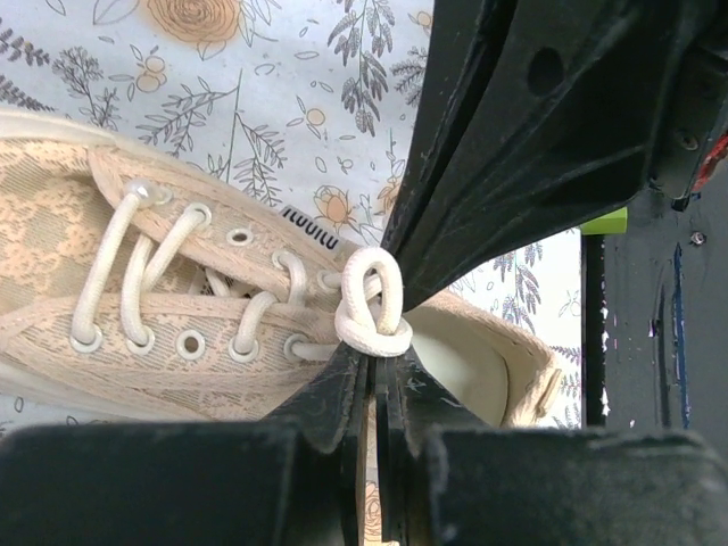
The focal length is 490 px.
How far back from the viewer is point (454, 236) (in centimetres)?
12.7

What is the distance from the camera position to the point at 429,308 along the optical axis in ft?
0.57

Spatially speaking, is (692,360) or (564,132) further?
(692,360)

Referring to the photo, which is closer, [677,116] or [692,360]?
[677,116]

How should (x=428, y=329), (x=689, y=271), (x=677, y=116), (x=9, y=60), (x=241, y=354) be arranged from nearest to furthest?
(x=677, y=116)
(x=241, y=354)
(x=428, y=329)
(x=9, y=60)
(x=689, y=271)

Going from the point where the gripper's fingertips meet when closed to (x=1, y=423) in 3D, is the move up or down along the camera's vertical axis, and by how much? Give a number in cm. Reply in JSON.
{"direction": "down", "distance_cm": 3.4}

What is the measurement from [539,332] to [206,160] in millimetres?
192

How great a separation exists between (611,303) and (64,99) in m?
0.30

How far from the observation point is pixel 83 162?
0.539ft

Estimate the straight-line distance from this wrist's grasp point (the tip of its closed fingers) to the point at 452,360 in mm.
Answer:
55

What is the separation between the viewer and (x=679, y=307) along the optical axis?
0.981 feet

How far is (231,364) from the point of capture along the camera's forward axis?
0.14m

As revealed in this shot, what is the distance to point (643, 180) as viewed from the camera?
0.415ft

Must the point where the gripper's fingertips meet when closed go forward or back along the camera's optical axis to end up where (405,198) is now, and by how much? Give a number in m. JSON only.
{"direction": "back", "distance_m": 0.021}

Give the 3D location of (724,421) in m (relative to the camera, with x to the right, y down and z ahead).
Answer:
(0.224, 0.092, 0.290)

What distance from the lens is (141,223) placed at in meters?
0.16

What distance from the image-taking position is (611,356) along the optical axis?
276 mm

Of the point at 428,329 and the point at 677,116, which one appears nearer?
the point at 677,116

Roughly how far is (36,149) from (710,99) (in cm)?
18.5

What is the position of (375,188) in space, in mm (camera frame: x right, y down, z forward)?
(6, -43, 252)

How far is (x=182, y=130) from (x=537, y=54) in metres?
0.18

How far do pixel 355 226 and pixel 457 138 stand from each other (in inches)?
5.22

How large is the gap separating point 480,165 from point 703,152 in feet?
0.17

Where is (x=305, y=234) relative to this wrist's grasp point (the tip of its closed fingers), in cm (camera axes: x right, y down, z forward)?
(-2.5, -3.3, 2.1)

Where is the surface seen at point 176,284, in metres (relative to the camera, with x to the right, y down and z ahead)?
(-0.059, 0.004, 0.157)

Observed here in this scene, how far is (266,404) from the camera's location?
147 millimetres

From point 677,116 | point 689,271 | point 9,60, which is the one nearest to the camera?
point 677,116
